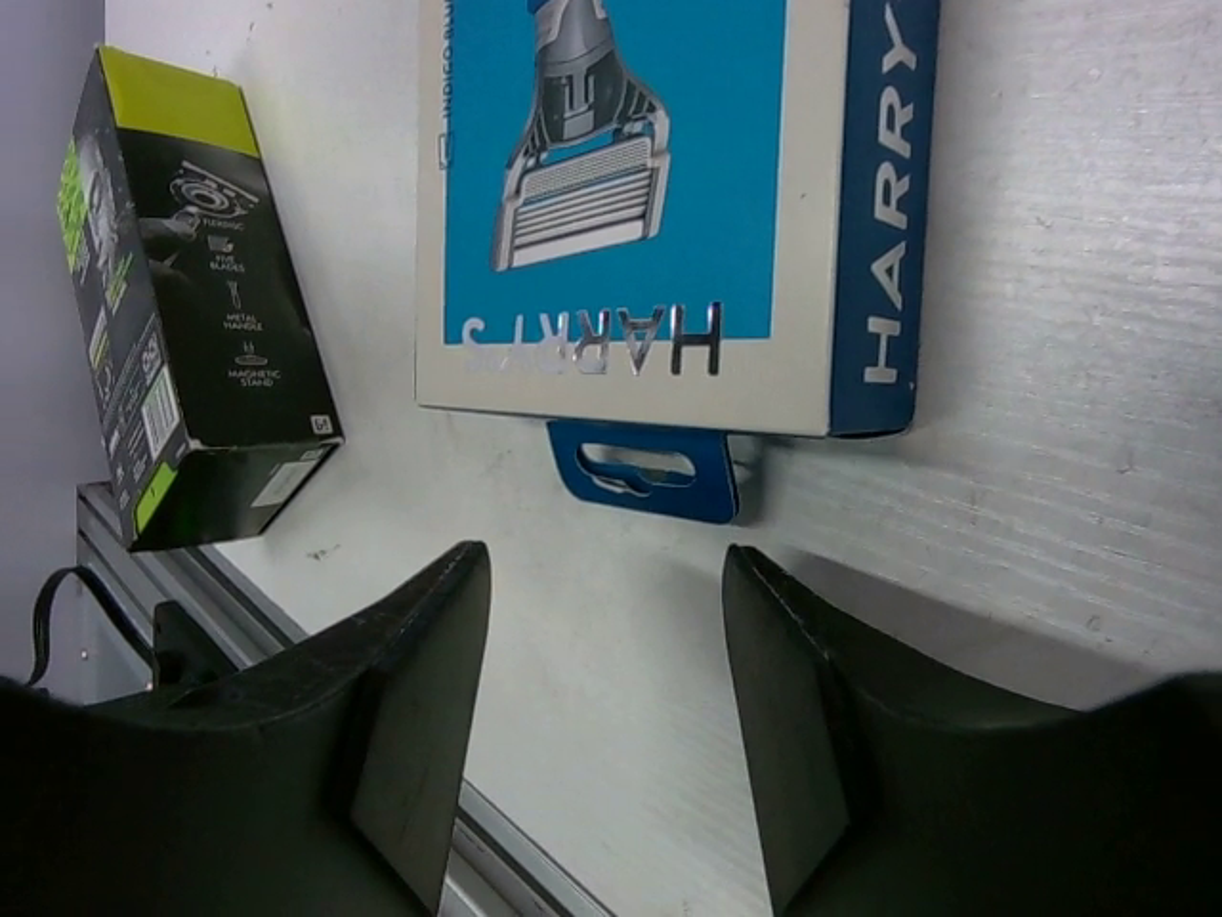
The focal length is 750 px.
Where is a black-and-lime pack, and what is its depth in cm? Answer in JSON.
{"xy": [182, 304], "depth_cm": 26.6}
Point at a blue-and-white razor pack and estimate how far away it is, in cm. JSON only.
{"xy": [650, 211], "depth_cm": 13.6}
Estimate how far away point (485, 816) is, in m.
0.237
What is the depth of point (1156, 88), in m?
0.111
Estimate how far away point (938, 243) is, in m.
0.133
